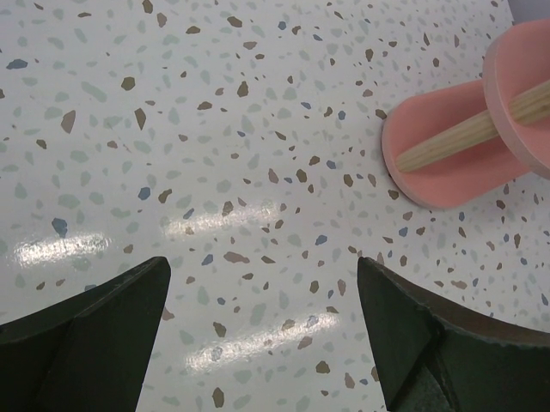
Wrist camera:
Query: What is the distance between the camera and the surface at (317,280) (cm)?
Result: 42.8 centimetres.
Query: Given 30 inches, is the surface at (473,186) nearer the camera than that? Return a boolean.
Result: True
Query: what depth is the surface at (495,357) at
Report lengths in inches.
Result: 2.2 inches.
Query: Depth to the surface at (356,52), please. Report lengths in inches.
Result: 20.7 inches.
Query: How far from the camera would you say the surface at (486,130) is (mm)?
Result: 346 millimetres.
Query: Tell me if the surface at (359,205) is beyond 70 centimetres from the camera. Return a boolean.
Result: False
